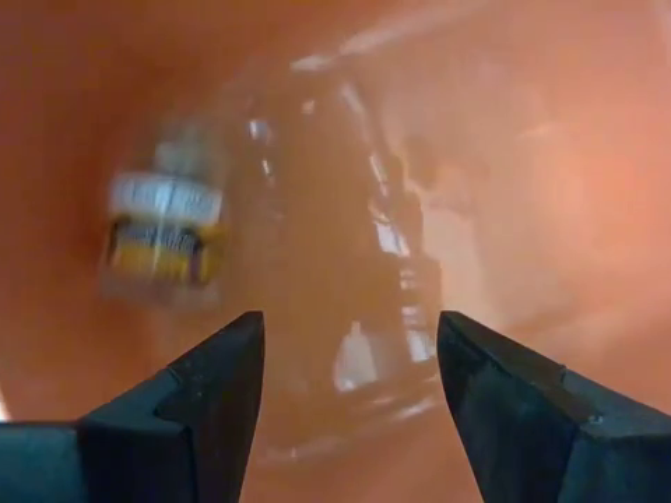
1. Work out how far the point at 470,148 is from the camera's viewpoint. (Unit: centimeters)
It's roughly 18.3 centimeters from the lens.
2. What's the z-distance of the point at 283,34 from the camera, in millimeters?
The depth is 165 millimeters.
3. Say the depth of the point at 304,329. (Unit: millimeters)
It's roughly 181 millimeters from the lens.
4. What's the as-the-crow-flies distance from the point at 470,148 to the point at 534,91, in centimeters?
Looks like 3.4 centimeters.
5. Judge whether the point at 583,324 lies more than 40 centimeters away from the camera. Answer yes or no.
No.
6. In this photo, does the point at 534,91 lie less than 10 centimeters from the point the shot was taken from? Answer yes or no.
No.
